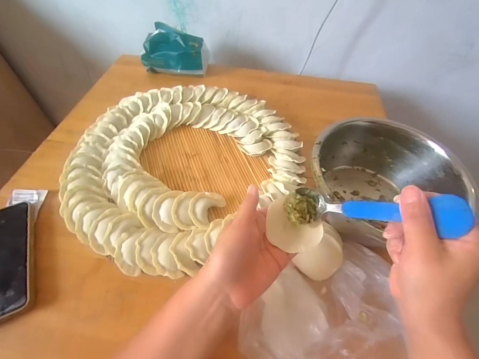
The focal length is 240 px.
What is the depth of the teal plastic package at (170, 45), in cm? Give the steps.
Edges: (140, 56), (209, 56)
Real size ≈ 16.7 cm
Apparent size = 209 - 140 = 69 px
Distance = focal length * real size / apparent size = 240 * 16.7 / 69 = 58.1 cm
